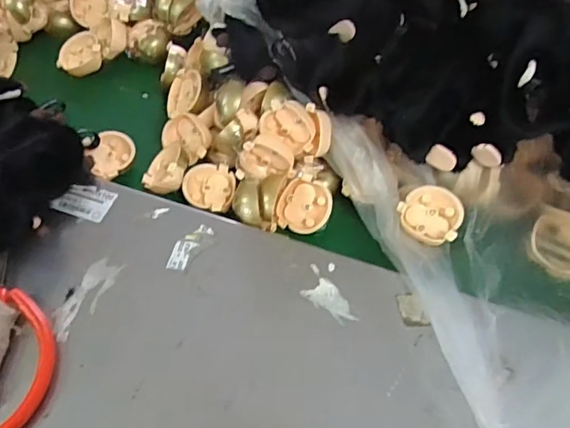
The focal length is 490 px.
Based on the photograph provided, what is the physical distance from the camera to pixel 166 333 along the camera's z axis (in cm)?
35.6

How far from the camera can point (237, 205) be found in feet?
1.37

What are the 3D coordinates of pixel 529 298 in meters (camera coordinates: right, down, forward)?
(0.196, 0.068, 0.394)

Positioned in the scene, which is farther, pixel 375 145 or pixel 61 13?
pixel 61 13

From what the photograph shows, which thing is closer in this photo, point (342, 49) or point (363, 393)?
point (363, 393)

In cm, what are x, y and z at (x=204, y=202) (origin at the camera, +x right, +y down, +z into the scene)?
(-7.3, -1.1, 44.4)

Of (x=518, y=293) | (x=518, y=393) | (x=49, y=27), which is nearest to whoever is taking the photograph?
(x=518, y=393)

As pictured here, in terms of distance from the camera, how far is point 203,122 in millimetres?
477

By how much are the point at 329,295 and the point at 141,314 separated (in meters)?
0.14

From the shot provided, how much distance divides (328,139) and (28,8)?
0.35 meters

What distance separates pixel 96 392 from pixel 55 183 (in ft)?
0.59

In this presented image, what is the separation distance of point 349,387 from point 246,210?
0.17m

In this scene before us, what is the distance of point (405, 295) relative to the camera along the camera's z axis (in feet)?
1.25

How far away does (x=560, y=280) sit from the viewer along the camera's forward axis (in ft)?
1.34

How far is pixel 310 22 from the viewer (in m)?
0.44

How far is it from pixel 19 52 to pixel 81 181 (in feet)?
0.73

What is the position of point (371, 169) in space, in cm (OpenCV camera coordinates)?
(7.5, -3.9, 42.6)

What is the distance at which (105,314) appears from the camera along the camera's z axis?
0.36 metres

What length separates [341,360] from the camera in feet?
1.14

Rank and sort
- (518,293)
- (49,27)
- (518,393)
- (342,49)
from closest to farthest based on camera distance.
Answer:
(518,393), (518,293), (342,49), (49,27)

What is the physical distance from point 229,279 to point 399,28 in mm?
248

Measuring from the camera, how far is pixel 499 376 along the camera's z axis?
0.34m

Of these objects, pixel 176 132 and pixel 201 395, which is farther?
pixel 176 132
